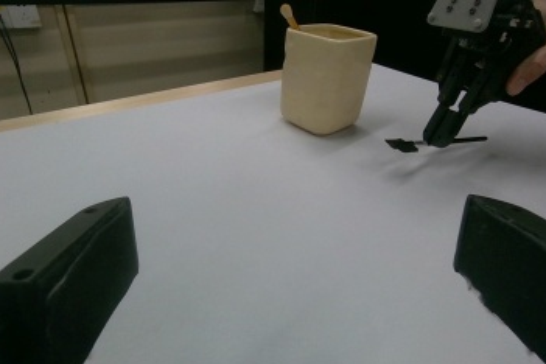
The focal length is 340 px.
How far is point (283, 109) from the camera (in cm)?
42.0
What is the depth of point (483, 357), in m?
0.19
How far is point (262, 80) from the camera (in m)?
0.63
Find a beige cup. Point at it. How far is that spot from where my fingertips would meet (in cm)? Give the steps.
Where the fingertips would meet: pixel (290, 209), depth ≈ 11.4 cm
Beige cup: pixel (329, 50), depth ≈ 34.6 cm
Forward = object depth − fingertip depth = 34.6 − 11.4 = 23.2 cm
Right of the fingertips ≈ 5.9 cm
Down from the fingertips ≈ -14.8 cm
Total distance = √(forward² + right² + down²) = √(23.2² + 5.9² + (-14.8)²) = 28.1 cm
